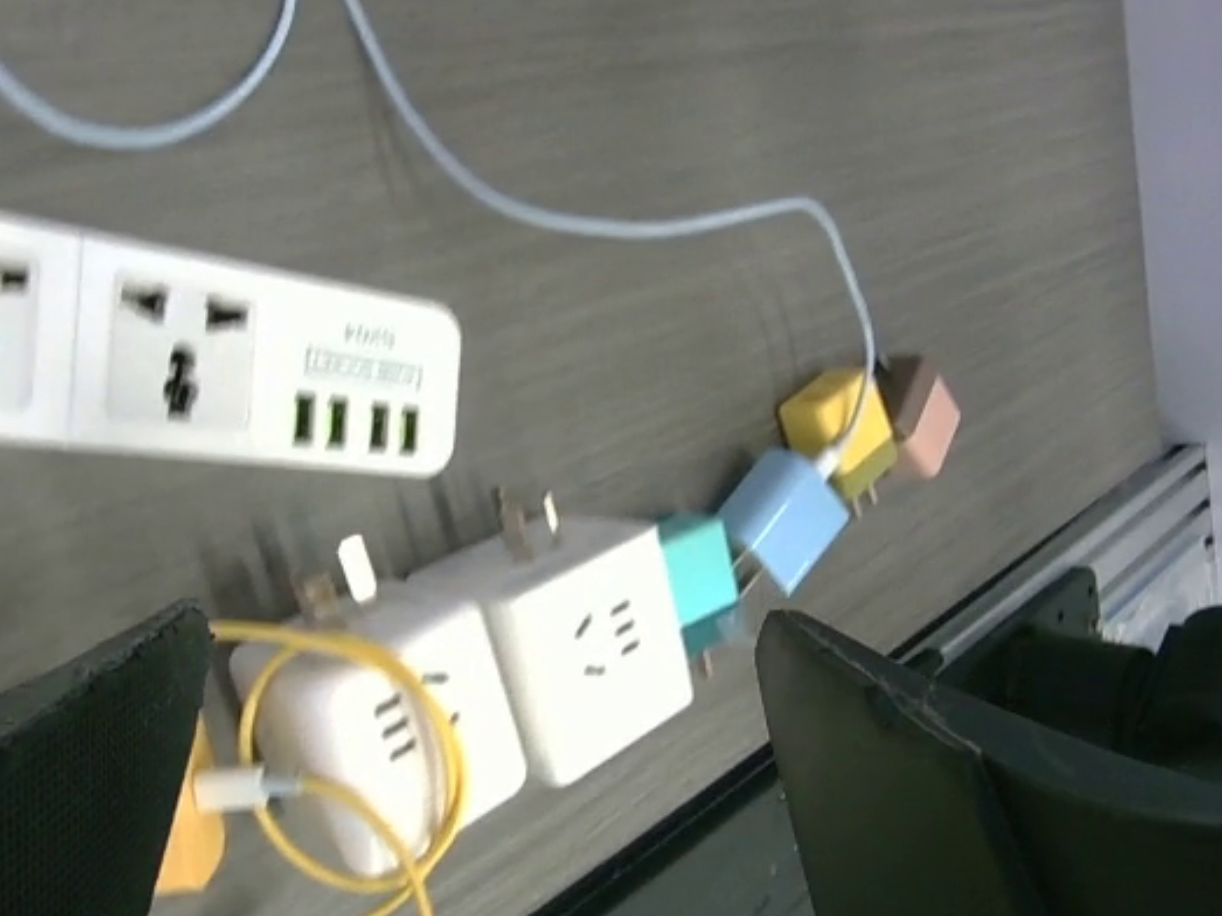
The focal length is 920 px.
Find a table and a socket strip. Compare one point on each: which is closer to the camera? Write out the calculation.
Table: pixel (884, 87), depth ≈ 42.7 cm
Socket strip: pixel (110, 335), depth ≈ 21.0 cm
Depths: 21.0 < 42.7
Answer: socket strip
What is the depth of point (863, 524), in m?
0.433
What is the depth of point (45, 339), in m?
0.202
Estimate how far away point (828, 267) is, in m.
0.409
